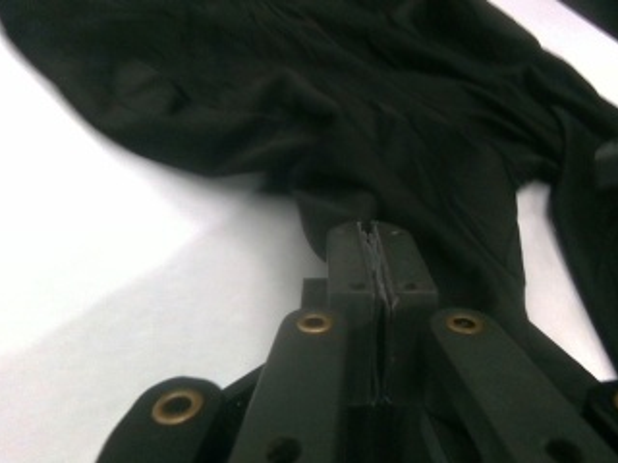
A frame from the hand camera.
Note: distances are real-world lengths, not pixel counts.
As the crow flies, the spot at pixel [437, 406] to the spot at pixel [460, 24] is 10.8 inches.
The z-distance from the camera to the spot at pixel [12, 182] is 6.3 inches.
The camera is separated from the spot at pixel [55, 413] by 4.9 inches.
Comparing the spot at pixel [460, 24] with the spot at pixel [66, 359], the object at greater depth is the spot at pixel [460, 24].
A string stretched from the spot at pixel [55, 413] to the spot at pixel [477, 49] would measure 11.7 inches.
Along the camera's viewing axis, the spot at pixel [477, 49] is 10.8 inches out.
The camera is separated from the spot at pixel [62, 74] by 7.5 inches.
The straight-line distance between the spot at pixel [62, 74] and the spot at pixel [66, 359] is 5.1 inches.
